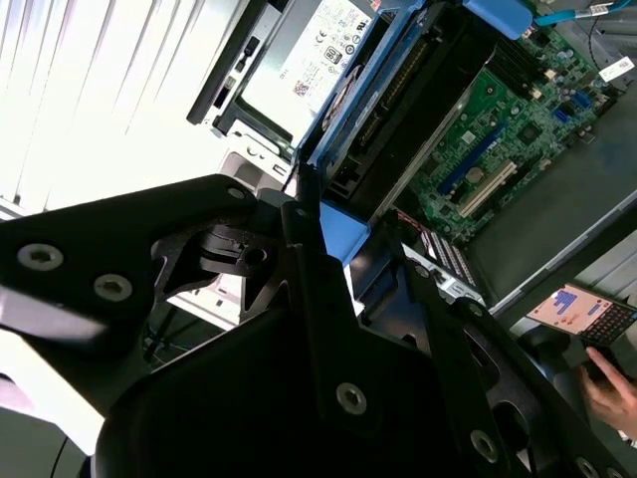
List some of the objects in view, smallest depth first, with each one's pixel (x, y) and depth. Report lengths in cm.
blue drive bracket: [402, 34], 13.9 cm
blue drive bracket: [344, 234], 15.2 cm
green motherboard: [503, 139], 46.2 cm

